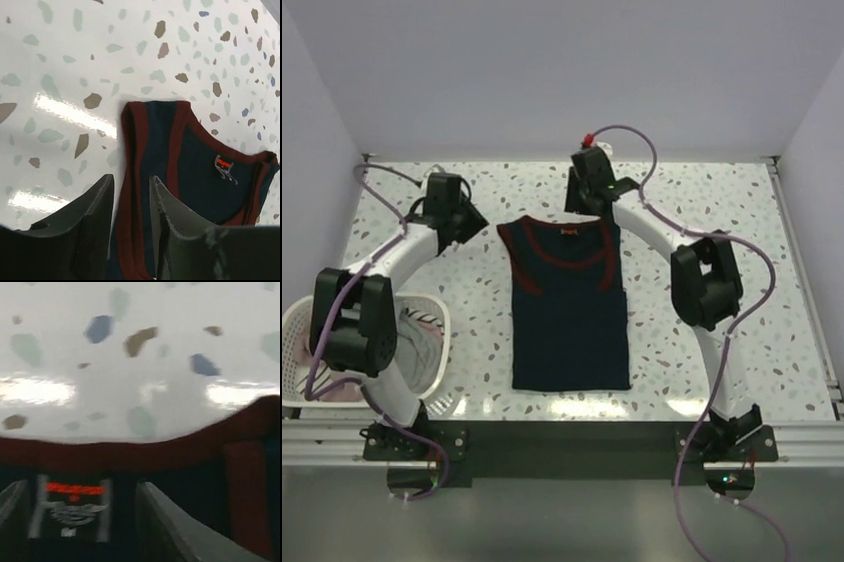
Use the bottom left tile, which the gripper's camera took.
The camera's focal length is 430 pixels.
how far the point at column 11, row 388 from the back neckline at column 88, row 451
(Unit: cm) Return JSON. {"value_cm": 5.6}
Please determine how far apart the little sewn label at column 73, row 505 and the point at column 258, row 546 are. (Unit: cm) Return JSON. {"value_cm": 9.6}
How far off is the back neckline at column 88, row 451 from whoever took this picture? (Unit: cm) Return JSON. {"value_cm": 22.4}
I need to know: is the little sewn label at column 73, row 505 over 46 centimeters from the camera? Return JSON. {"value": false}
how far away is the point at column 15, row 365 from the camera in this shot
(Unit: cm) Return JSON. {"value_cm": 22.9}
